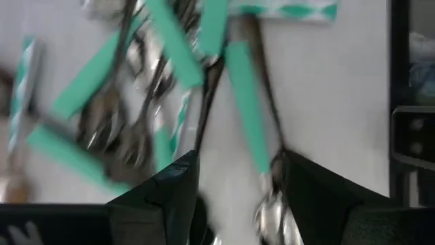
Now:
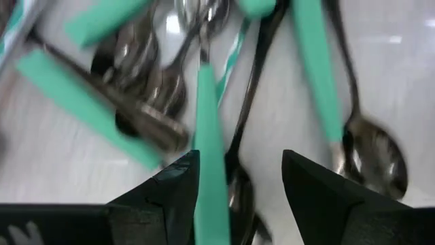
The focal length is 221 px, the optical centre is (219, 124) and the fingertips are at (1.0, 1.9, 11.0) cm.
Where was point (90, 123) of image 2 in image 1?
[86, 174]
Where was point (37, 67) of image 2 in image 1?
[41, 139]
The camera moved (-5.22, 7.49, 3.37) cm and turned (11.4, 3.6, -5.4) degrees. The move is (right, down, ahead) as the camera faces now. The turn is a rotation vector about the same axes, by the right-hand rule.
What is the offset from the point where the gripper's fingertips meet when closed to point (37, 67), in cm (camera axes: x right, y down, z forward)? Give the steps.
Match in image 1: (41, 139)
Lens distortion: small
Without the rotation = (41, 139) rotated by (-11.4, -3.6, 5.4) degrees = (9, 167)
Parallax in y = 167 − 67 = 100 px
Pixels from centre = 167 − 124 = 43 px
Depth = (focal length × move down − pixels from centre × move ahead) ÷ parallax = (221 × 7.49 − 43 × 3.37) ÷ 100 = (1655.29 − 144.91) ÷ 100 = 1510.38 ÷ 100 = 15.1 cm
Right of the camera ≈ -12.6 cm
Down from the camera ≈ -4.0 cm
Offset = (right, down, depth) − fingertips = (-12.6, -4.0, 15.1) − (1.0, 1.9, 11.0) = (-13.6, -5.9, 4.1) cm
Would closing now pinch that exact spot? no
